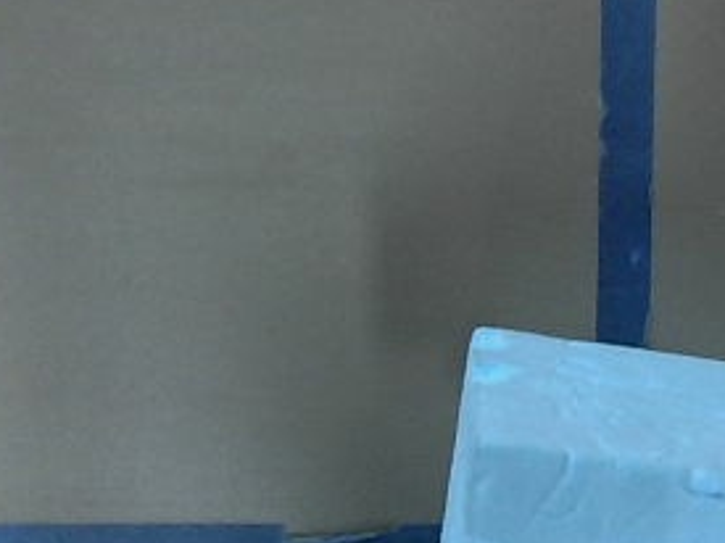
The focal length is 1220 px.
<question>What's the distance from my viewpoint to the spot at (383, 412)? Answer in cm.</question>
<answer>23.5 centimeters, roughly.</answer>
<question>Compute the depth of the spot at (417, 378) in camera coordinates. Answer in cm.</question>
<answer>Depth: 23.3 centimeters.</answer>
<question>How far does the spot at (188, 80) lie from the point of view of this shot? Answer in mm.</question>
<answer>About 224 millimeters.</answer>
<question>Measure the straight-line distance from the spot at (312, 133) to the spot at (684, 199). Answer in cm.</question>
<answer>approx 6.9 centimeters</answer>
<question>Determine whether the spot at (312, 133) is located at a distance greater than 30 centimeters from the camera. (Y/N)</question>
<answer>N</answer>
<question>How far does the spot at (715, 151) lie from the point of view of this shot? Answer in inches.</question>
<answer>It's 8.5 inches away.</answer>
